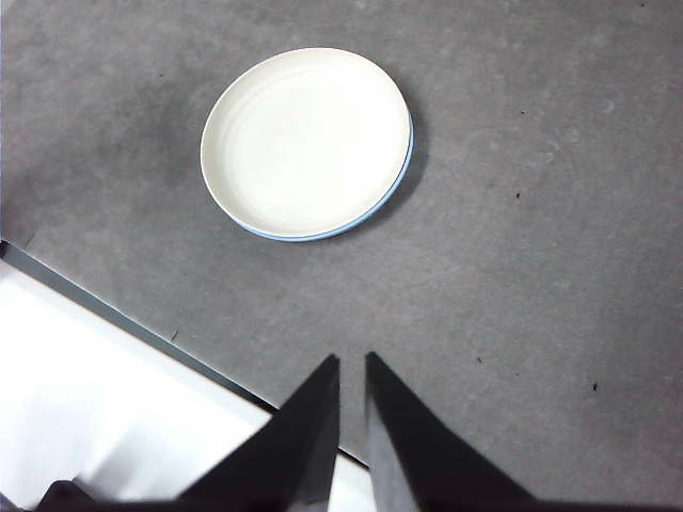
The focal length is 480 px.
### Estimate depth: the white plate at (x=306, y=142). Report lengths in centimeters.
Close to 47.8 cm.

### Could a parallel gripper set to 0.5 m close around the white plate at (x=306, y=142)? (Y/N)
Y

